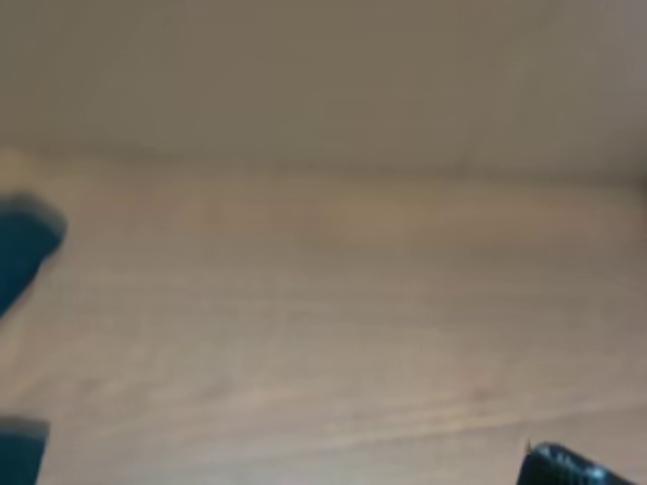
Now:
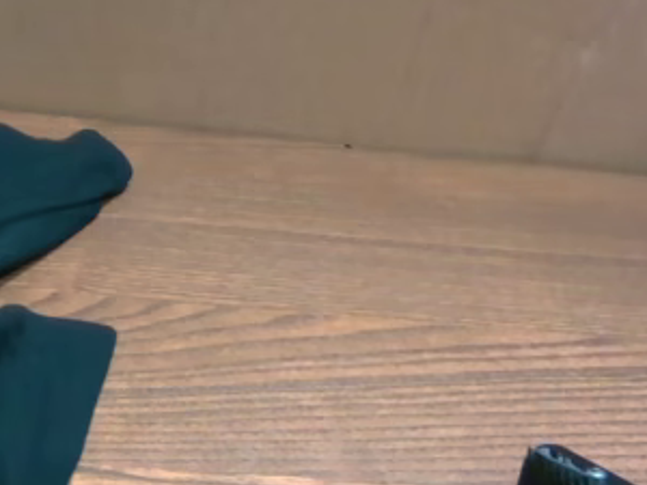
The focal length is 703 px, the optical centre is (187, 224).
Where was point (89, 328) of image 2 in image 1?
[22, 433]
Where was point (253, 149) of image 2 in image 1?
[186, 183]
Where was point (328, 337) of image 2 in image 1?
[241, 413]
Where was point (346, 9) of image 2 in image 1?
[271, 53]
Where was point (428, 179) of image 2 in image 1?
[352, 209]
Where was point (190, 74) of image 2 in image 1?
[123, 112]
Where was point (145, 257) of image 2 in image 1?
[78, 331]
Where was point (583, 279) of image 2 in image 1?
[482, 322]
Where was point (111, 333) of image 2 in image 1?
[43, 431]
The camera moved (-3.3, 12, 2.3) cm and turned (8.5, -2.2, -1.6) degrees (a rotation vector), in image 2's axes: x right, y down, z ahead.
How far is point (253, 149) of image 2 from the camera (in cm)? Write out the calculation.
In image 1: (186, 183)
Lens distortion: small
With the camera's turn undone = (186, 183) rotated by (-8.5, 2.2, 1.6) degrees = (213, 288)
Shift in y = 288 - 149 = 139 px
Pixels from centre = 288 - 224 = 64 px
Depth = (focal length * move down - pixels from centre * move ahead) / shift = (703 * 12 - 64 * 2.3) / 139 = (8436 - 147.2) / 139 = 8288.8 / 139 = 59.6 cm
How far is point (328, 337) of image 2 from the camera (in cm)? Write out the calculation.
In image 1: (241, 413)
Lens distortion: small
With the camera's turn undone = (241, 413) rotated by (-8.5, 2.2, 1.6) degrees = (265, 533)
Shift in y = 533 - 337 = 196 px
Pixels from centre = 533 - 224 = 309 px
Depth = (focal length * move down - pixels from centre * move ahead) / shift = (703 * 12 - 309 * 2.3) / 196 = (8436 - 710.7) / 196 = 7725.3 / 196 = 39.4 cm
